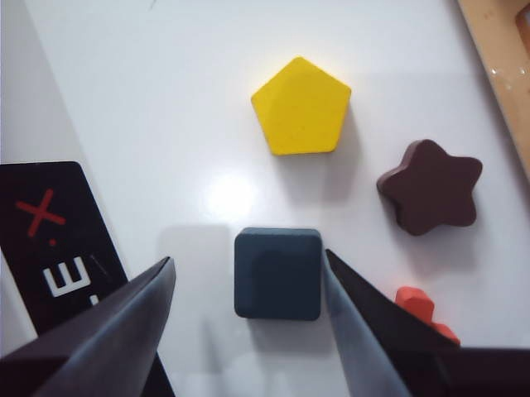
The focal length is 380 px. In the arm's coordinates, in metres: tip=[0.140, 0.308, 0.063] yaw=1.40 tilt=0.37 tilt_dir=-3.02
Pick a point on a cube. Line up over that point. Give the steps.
Cube: pixel (279, 274)
Going straight down, the gripper lands at: (248, 262)
Error right in the picture ≈ 0.012 m
Error up in the picture ≈ -0.003 m
Picture right, in the arm's axes = (cos(yaw), sin(yaw)) = (cos(1.40), sin(1.40)) = (0.170, 0.985)
Picture up, in the arm's axes = (-sin(yaw), cos(yaw)) = (-0.985, 0.170)
Move = error right × picture right + error up × picture up = 0.012 × (0.170, 0.985) + (-0.003) × (-0.985, 0.170) = (0.005, 0.011) m
Target = tip + move = (0.140, 0.308) + (0.005, 0.011) = (0.145, 0.319) m
Length of the move = √(0.005² + 0.011²) = 0.012 m
Already lined up (within 0.02 m)? 0.012 < 0.02, so yes
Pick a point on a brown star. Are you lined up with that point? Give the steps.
Brown star: pixel (431, 186)
Going straight down, the gripper lands at: (248, 262)
Error right in the picture ≈ 0.062 m
Error up in the picture ≈ 0.033 m
Picture right, in the arm's axes = (cos(yaw), sin(yaw)) = (cos(1.40), sin(1.40)) = (0.170, 0.985)
Picture up, in the arm's axes = (-sin(yaw), cos(yaw)) = (-0.985, 0.170)
Move = error right × picture right + error up × picture up = 0.062 × (0.170, 0.985) + 0.033 × (-0.985, 0.170) = (-0.022, 0.067) m
Target = tip + move = (0.140, 0.308) + (-0.022, 0.067) = (0.118, 0.375) m
Length of the move = √((-0.022)² + 0.067²) = 0.071 m
Lined up (within 0.02 m)? 0.071 ≥ 0.02, so no
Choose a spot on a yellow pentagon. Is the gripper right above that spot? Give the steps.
Yellow pentagon: pixel (300, 107)
Going straight down, the gripper lands at: (248, 262)
Error right in the picture ≈ 0.014 m
Error up in the picture ≈ 0.057 m
Picture right, in the arm's axes = (cos(yaw), sin(yaw)) = (cos(1.40), sin(1.40)) = (0.170, 0.985)
Picture up, in the arm's axes = (-sin(yaw), cos(yaw)) = (-0.985, 0.170)
Move = error right × picture right + error up × picture up = 0.014 × (0.170, 0.985) + 0.057 × (-0.985, 0.170) = (-0.054, 0.023) m
Target = tip + move = (0.140, 0.308) + (-0.054, 0.023) = (0.086, 0.331) m
Length of the move = √((-0.054)² + 0.023²) = 0.059 m
Lined up (within 0.02 m)? 0.059 ≥ 0.02, so no
